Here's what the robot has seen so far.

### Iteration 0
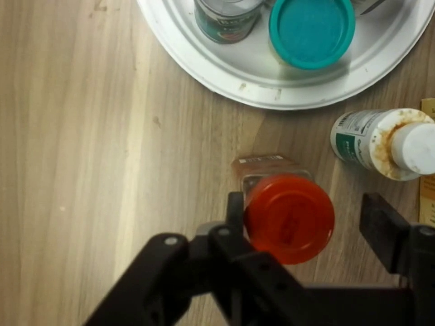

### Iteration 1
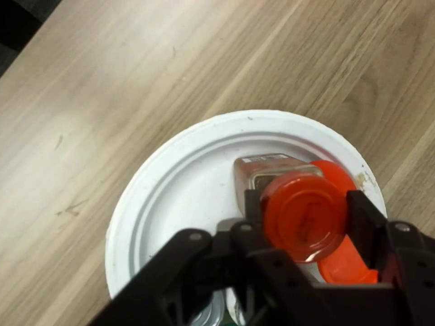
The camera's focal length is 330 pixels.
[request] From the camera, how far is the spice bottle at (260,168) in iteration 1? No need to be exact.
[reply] I'd say 0.20 m.
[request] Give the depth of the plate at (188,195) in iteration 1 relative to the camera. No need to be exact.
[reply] It's roughly 0.26 m from the lens.

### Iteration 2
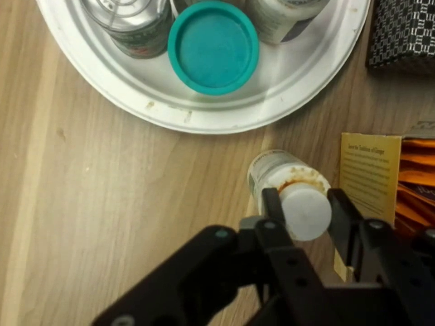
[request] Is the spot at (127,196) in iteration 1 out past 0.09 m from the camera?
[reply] Yes
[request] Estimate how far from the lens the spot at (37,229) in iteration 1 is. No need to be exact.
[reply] 0.25 m or so.
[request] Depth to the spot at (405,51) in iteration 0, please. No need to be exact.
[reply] 0.22 m from the camera.
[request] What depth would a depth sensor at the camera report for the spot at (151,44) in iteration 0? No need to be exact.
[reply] Its depth is about 0.25 m.
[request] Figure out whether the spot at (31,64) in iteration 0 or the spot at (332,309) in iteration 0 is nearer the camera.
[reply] The closer one is the spot at (332,309) in iteration 0.
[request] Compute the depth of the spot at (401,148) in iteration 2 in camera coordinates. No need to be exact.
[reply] 0.18 m or so.
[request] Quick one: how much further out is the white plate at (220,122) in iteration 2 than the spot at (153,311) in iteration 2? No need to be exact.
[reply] It's 0.14 m farther away.
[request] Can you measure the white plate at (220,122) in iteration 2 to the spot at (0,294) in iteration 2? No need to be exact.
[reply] Estimated: 0.21 m.
